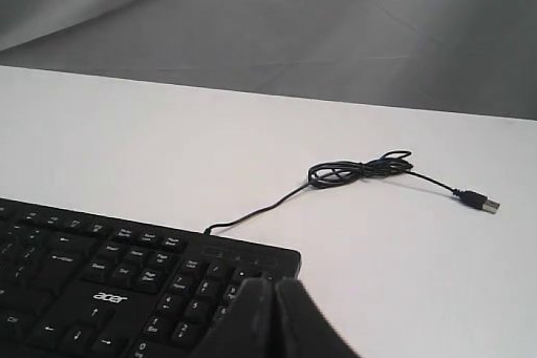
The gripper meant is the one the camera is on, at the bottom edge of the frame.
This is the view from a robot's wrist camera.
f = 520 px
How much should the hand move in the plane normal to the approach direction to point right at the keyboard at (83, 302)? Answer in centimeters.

12.0 centimeters to the left and 11.1 centimeters down.

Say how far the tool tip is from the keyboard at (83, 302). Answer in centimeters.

Roughly 25.7 centimeters.

